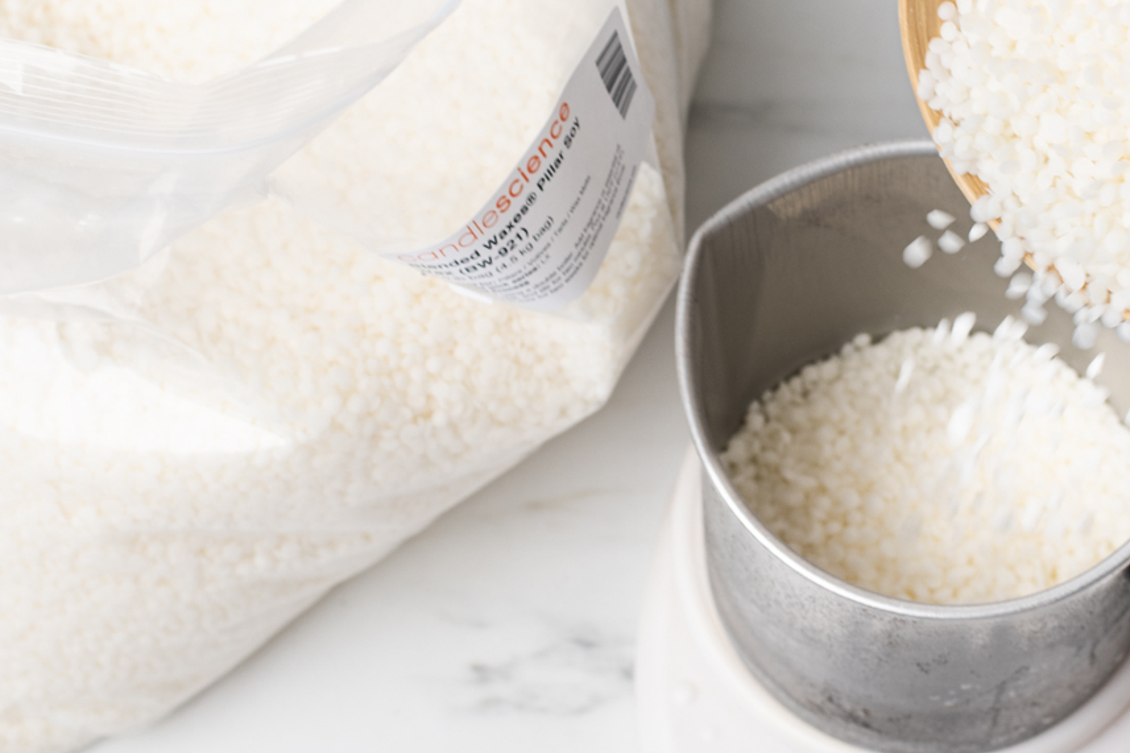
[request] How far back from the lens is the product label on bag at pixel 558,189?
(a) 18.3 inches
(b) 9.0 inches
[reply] a
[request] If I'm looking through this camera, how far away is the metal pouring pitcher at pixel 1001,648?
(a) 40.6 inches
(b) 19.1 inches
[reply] b
